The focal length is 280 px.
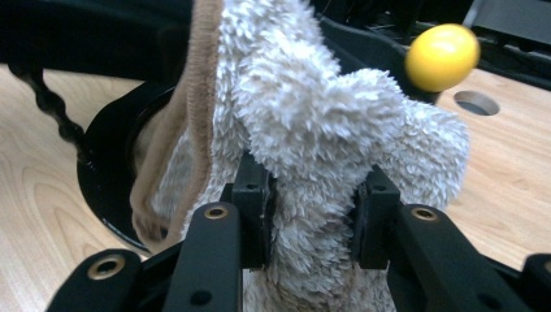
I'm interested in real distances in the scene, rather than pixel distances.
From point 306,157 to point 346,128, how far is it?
0.050 ft

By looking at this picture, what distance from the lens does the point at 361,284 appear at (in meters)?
0.093

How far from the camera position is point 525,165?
27.3 cm

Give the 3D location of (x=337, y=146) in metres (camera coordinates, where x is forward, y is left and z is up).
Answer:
(0.086, -0.019, 0.003)

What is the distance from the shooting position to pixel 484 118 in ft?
1.050

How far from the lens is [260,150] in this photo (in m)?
0.091

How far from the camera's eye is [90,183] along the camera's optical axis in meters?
0.241

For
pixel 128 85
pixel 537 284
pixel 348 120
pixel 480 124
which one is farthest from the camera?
pixel 128 85

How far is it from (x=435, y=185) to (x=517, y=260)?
0.554ft

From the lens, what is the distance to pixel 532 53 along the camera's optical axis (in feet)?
5.314

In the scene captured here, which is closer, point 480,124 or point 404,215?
point 404,215

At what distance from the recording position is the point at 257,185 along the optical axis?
7.8cm

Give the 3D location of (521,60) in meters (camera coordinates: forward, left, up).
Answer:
(1.582, -1.390, 0.536)

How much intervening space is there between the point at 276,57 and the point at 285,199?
0.045m

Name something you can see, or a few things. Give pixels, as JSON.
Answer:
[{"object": "base ring", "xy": [104, 161]}, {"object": "yellow ball", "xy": [443, 59]}]

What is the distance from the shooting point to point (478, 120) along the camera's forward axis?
0.318 meters

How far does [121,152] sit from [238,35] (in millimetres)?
219
